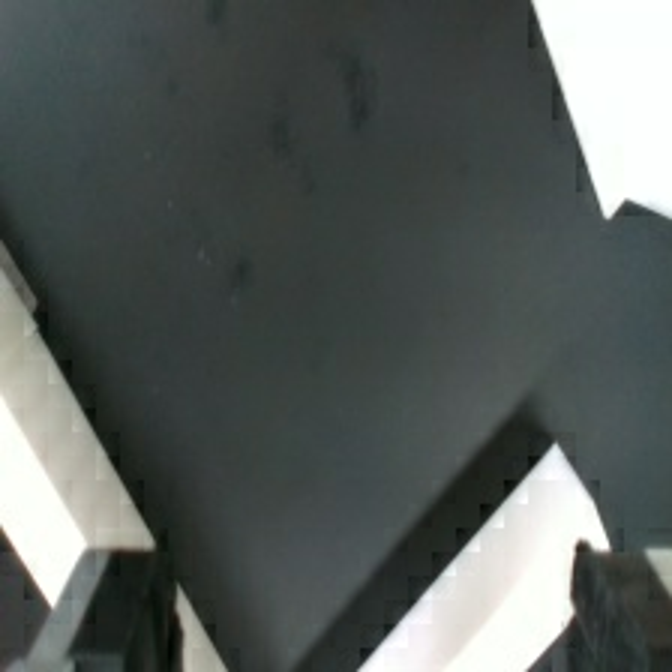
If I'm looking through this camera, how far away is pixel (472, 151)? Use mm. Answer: I'd estimate 184 mm.
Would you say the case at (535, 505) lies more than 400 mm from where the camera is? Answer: no
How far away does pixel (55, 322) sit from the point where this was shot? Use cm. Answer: Maybe 18.7 cm.
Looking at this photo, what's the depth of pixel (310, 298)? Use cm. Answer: It's roughly 19.0 cm from the lens.
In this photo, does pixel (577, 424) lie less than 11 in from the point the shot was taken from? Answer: yes
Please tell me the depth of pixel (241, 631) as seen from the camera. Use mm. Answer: I'd say 214 mm.
